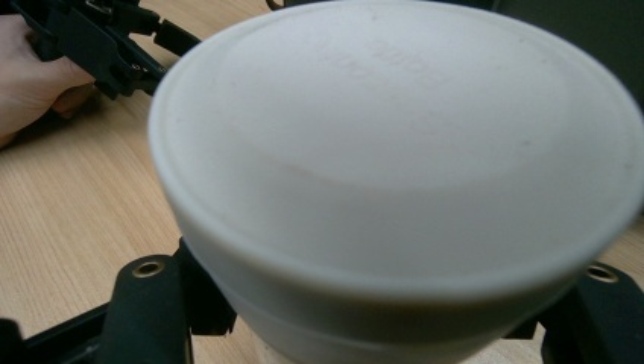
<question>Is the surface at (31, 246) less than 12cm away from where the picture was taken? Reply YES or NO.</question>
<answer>NO</answer>
